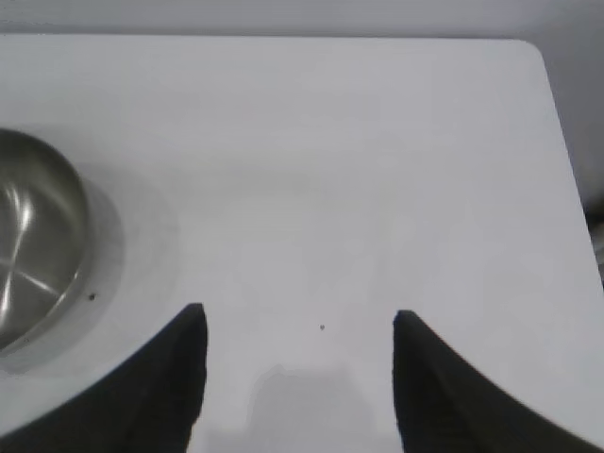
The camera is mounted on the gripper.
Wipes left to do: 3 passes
Please give distance of the spot at column 375, row 237 from the spot at column 213, row 66. Give it in inches. Roughly is fine. Digits only. -> 11
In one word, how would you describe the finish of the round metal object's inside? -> Shiny
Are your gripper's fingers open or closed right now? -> My gripper's fingers are open, with a gap between them.
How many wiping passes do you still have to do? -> 3 passes
Estimate the real-world distance between the bowl near column 33, row 236 and the spot at column 336, row 323. Give it in inches. Roughly is fine. Digits only. -> 12
Depth to the spot at column 323, row 192, please. Give it in inches. Roughly is fine. Digits only. -> 20
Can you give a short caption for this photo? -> Metal bowl on a white tabletop
